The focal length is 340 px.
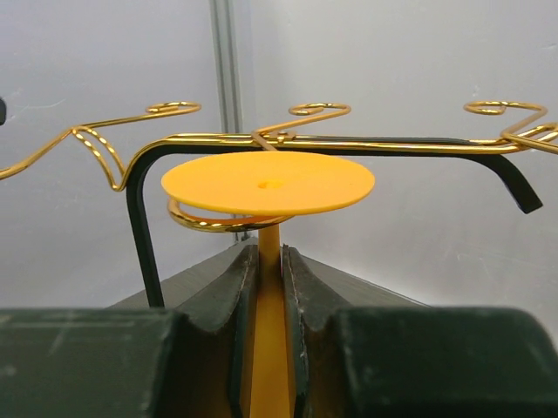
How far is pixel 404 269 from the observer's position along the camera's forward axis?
1.709 ft

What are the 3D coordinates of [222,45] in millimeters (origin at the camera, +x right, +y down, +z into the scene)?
(-92, -300, 610)

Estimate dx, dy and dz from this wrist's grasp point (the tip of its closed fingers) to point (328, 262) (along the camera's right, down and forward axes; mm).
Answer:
(100, 72, 472)

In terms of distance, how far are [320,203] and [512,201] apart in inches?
15.67

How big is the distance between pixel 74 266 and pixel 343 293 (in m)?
0.42

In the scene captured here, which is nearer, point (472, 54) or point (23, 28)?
point (472, 54)

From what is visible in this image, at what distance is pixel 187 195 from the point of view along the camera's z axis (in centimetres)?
10.5

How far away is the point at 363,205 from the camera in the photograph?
0.54 metres

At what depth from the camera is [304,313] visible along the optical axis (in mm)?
75

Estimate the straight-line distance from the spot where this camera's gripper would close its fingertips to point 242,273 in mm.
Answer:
43

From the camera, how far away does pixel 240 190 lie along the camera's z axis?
0.11 meters

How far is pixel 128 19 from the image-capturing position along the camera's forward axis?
0.50 m

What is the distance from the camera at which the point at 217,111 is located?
653 mm

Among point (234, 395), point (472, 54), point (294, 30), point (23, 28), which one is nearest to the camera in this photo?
point (234, 395)

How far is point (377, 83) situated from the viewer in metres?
0.46

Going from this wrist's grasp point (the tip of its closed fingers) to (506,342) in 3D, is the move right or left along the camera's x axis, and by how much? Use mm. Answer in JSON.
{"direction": "right", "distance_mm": 24}

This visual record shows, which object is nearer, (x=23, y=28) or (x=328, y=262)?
(x=23, y=28)

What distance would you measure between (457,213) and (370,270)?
171 millimetres

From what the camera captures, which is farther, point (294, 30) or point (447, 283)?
point (294, 30)

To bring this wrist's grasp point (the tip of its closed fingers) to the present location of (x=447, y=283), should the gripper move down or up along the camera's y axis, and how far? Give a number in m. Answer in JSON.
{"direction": "down", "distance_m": 0.082}

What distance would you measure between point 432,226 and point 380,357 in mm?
488

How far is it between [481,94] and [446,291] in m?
0.27

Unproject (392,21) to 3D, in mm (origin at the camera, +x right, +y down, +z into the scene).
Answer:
(149, -241, 425)

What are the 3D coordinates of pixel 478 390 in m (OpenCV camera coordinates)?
(0.018, 0.015, 0.029)

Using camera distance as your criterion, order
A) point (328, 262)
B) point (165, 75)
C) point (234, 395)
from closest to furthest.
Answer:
1. point (234, 395)
2. point (165, 75)
3. point (328, 262)

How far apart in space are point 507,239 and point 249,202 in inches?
16.87

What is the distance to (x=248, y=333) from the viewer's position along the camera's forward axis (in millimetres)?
92
